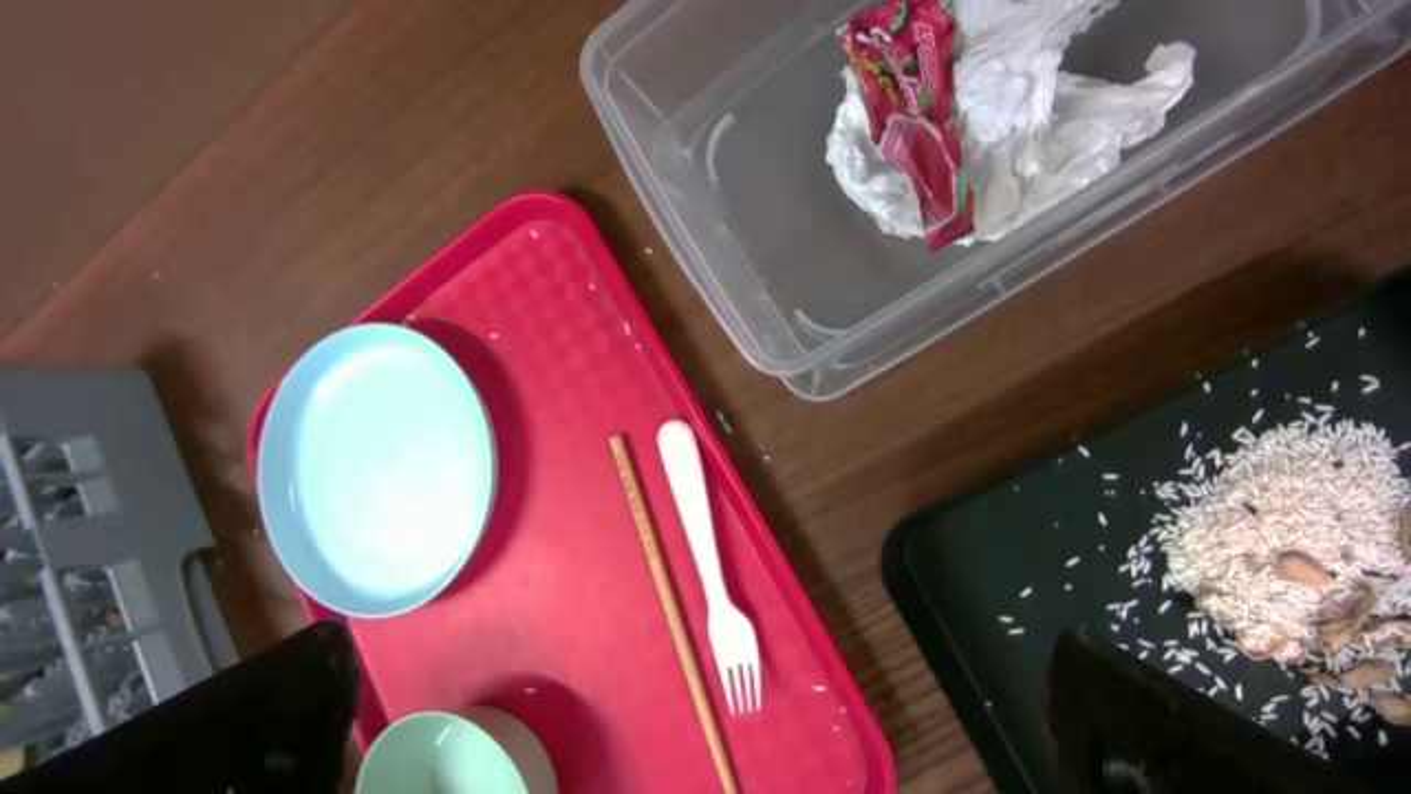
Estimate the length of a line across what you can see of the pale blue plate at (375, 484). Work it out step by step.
True span: about 18.5 cm
Edges: (377, 325), (377, 616)
Span in pixels = 616 - 325 = 291 px
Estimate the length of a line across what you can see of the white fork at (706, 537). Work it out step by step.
True span: about 16.3 cm
Edges: (675, 419), (752, 711)
Span in pixels = sqrt((752 - 675)^2 + (711 - 419)^2) = 302 px
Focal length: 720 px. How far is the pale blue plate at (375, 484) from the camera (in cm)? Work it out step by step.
Depth = focal length * true span / span in pixels = 720 * 18.5 / 291 = 45.8 cm
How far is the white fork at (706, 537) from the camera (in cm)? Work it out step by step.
Depth = focal length * true span / span in pixels = 720 * 16.3 / 302 = 38.9 cm
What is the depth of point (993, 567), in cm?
35.5
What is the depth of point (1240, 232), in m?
0.334
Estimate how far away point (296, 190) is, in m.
0.516
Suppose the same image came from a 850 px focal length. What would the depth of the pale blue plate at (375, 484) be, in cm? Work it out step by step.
Depth = focal length * true span / span in pixels = 850 * 18.5 / 291 = 54.0 cm
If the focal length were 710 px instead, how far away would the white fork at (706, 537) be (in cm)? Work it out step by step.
Depth = focal length * true span / span in pixels = 710 * 16.3 / 302 = 38.3 cm
